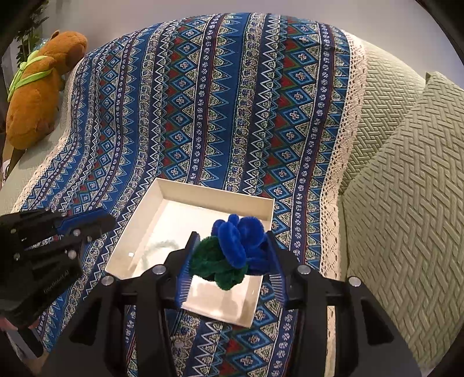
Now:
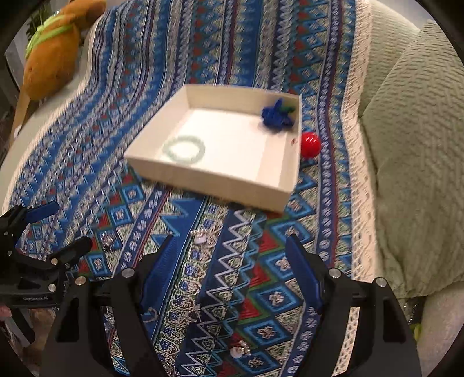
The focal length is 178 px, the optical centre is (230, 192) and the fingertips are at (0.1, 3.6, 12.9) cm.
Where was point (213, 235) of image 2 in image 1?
[189, 340]
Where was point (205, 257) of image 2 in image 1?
[184, 355]
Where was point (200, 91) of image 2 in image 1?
[173, 185]
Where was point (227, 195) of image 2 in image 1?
[198, 314]
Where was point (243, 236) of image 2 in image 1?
[213, 342]
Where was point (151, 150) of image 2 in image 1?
[128, 255]
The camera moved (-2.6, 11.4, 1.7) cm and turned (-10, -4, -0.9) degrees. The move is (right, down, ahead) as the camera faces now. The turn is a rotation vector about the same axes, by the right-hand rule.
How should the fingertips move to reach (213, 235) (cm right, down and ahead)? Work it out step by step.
Same point in image 1: (189, 340)
Lens distortion: too large to triangulate
Depth by eye ≈ 18.7 cm
Right of the camera = (x - centre x) × depth / focal length = (213 - 230) × 18.7 / 178 = -1.8 cm
Down from the camera = (y - centre y) × depth / focal length = (235 - 192) × 18.7 / 178 = 4.5 cm
From the fingertips = (right, down, depth) - fingertips = (-1.8, 4.5, 18.7) - (0.1, 3.6, 12.9) = (-1.9, 0.9, 5.8) cm
Between the fingers? no
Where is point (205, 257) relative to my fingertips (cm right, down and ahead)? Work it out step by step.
Same point in image 1: (184, 355)
Lens distortion: too large to triangulate
Depth by eye ≈ 17.5 cm
Right of the camera ≈ -2.6 cm
Down from the camera ≈ 6.8 cm
From the fingertips = (right, down, depth) - fingertips = (-2.6, 6.8, 17.5) - (0.1, 3.6, 12.9) = (-2.7, 3.2, 4.6) cm
Between the fingers? no
